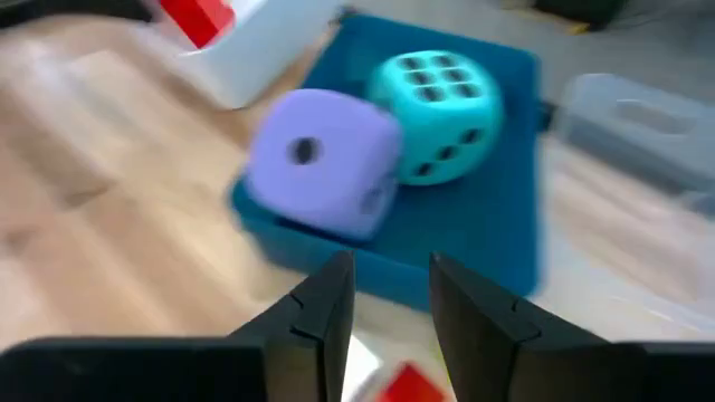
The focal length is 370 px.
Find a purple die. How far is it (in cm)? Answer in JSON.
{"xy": [326, 149], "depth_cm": 21.3}
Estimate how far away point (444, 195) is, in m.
0.313
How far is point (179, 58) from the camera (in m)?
0.309
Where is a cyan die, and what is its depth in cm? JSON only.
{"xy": [430, 85], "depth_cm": 26.5}
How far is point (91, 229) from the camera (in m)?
0.270
